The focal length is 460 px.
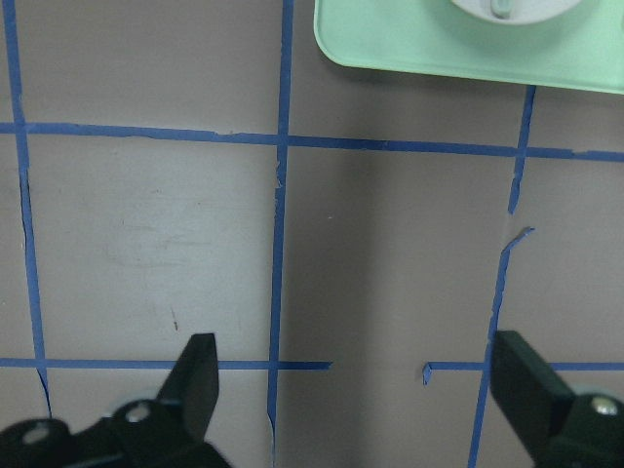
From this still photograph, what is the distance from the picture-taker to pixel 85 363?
0.473 m

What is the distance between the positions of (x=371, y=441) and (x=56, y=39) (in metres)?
0.518

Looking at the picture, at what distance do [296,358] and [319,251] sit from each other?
12.2cm

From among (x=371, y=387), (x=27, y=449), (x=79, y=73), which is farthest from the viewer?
(x=371, y=387)

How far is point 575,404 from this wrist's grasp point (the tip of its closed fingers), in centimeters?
7.3

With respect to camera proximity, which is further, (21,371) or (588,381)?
(588,381)

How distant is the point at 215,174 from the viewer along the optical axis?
17.12 inches

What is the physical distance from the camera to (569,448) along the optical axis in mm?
79

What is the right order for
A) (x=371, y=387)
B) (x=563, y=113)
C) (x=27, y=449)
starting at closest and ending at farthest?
(x=27, y=449)
(x=563, y=113)
(x=371, y=387)

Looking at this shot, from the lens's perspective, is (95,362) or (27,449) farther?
(95,362)

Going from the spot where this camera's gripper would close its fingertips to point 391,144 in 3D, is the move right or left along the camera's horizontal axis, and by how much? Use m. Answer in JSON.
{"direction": "right", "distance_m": 0.058}

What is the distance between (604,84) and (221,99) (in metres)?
0.368

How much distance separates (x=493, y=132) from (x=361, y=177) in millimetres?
137

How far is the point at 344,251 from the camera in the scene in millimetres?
466

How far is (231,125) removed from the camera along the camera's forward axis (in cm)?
42.5

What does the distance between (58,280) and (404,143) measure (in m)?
0.365

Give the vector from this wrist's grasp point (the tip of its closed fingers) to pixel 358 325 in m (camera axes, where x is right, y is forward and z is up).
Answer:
(0.029, 0.329, -0.061)

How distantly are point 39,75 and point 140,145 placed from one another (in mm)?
103

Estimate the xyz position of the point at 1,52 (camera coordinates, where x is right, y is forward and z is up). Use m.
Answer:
(-0.277, 0.395, 0.157)

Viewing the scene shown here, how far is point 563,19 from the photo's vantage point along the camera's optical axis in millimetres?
423

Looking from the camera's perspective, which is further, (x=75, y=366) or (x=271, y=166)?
(x=75, y=366)

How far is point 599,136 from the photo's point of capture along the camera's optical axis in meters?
0.457

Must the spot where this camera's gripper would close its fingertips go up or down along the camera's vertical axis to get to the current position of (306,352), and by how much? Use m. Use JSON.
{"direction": "down", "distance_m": 0.091}

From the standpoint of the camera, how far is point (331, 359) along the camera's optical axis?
49.5cm

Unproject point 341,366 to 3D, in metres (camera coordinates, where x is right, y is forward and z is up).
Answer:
(0.024, 0.498, -0.146)

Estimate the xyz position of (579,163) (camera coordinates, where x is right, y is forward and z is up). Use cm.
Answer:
(26.3, 46.2, 7.0)

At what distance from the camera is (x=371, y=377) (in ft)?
1.658
